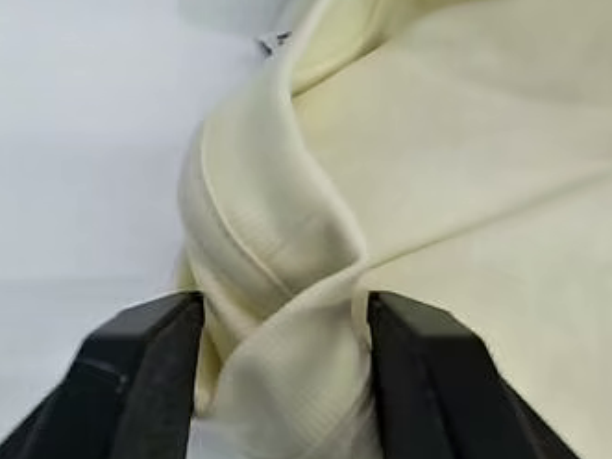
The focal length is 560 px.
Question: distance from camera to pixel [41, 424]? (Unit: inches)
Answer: ~2.4in

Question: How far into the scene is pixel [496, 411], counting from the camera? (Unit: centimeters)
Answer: ~6.3cm

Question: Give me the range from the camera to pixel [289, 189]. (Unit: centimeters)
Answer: ~10.6cm

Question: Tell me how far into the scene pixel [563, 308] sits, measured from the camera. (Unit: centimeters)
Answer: ~10.4cm

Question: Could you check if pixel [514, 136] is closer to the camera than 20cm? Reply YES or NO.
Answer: YES

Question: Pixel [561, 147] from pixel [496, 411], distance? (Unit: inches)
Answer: ~3.1in

